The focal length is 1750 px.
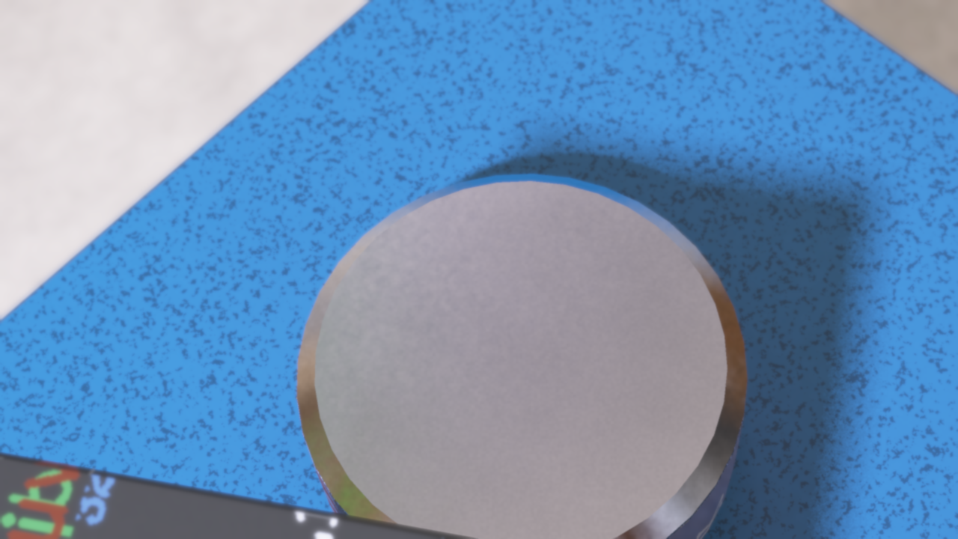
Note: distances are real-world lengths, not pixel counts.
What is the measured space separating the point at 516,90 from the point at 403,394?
9.7cm

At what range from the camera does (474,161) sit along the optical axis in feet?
1.268

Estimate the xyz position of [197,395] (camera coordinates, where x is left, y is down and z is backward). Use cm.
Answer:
(5.9, 2.6, -36.5)

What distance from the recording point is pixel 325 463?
1.054 ft

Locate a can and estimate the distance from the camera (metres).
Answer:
(525, 368), 0.325 metres

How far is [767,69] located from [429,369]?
4.65 inches

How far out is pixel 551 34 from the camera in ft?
1.314

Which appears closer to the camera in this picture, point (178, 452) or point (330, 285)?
point (330, 285)

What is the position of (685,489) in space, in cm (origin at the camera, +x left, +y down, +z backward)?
(-3.7, 3.9, -31.3)

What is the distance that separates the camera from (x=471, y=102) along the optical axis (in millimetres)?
393

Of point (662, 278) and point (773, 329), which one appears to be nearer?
point (662, 278)

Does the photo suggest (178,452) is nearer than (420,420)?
No

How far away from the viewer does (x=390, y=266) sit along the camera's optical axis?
13.24 inches

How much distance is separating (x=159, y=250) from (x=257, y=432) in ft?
0.162

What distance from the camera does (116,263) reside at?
380mm

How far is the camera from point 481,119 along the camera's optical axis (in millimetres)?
391

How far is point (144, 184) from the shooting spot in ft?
4.603

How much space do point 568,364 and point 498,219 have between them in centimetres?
3.4
